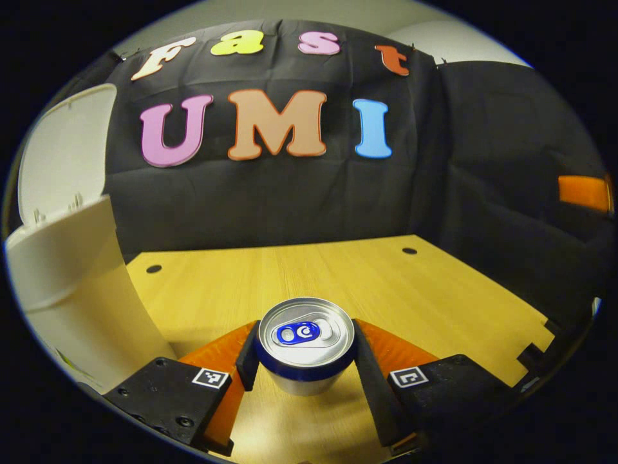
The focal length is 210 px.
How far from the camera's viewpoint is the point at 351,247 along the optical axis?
27.42 inches

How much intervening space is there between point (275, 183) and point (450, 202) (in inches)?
28.74

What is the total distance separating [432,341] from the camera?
0.27 m

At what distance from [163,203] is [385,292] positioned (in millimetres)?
816

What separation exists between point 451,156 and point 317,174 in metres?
0.62

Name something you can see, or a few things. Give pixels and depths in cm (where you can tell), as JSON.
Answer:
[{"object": "wooden table", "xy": [424, 290], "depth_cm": 43.3}, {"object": "pop can", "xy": [306, 345], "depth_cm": 11.1}, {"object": "white garbage bin", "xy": [70, 283]}]

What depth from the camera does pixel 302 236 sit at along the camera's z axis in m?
0.79

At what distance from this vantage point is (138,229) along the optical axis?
0.63 metres

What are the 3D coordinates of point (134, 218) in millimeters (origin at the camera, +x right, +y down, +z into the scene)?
(-714, -67, 611)

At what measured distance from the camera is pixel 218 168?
0.63m

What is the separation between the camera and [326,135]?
651 mm

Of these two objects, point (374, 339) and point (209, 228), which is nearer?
point (374, 339)

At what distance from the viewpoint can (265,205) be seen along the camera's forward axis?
71.5 centimetres

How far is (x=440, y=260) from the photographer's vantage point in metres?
0.58

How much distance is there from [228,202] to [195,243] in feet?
0.79

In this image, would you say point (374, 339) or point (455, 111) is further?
point (455, 111)

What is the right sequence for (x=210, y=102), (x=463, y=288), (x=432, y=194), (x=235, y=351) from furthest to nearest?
(x=432, y=194) > (x=210, y=102) > (x=463, y=288) > (x=235, y=351)

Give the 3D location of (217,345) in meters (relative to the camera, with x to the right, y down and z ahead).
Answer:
(-0.058, 0.082, 0.102)
